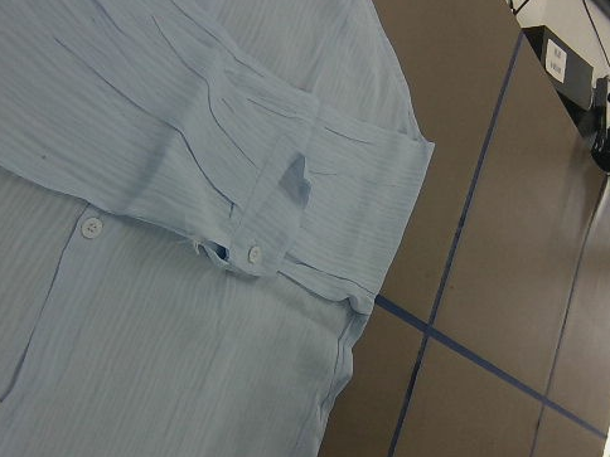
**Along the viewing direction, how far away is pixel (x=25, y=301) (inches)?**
I'd estimate 13 inches.

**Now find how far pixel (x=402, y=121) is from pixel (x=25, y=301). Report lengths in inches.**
Best guess: 15 inches.

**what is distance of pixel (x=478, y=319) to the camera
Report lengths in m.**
Approximately 0.73 metres.

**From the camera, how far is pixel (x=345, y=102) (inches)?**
20 inches.

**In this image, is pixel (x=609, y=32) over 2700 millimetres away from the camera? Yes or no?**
No

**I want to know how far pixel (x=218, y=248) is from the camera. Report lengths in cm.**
Roughly 40 centimetres from the viewpoint.

